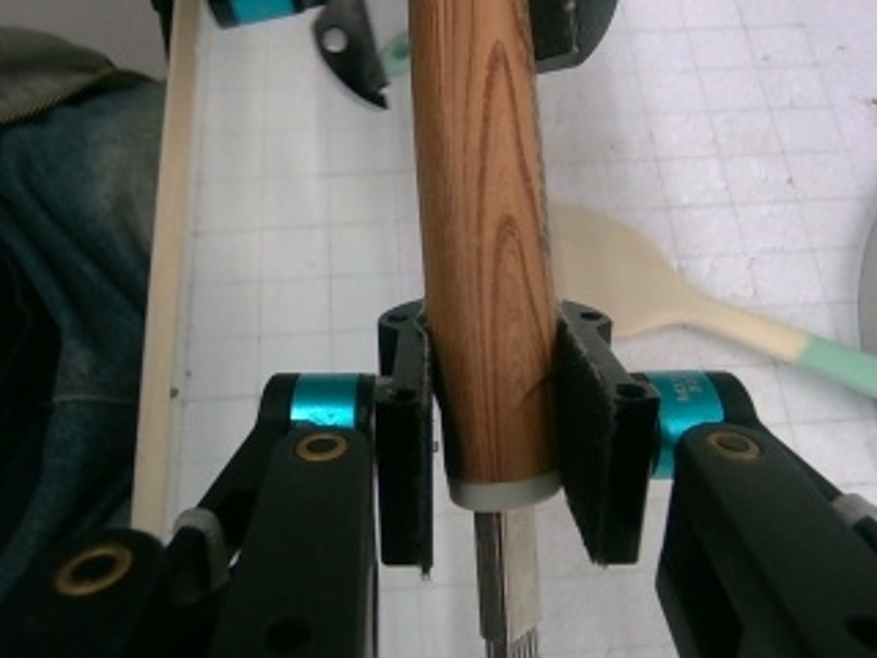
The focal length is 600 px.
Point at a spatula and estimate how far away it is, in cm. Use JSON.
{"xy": [615, 275], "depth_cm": 19.4}
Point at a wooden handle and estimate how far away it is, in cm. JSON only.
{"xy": [489, 300], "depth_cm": 8.9}
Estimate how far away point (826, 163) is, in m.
0.21
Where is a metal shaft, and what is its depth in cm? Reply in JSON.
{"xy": [505, 527], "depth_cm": 9.5}
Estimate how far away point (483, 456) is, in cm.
9.2
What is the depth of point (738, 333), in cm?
18.2
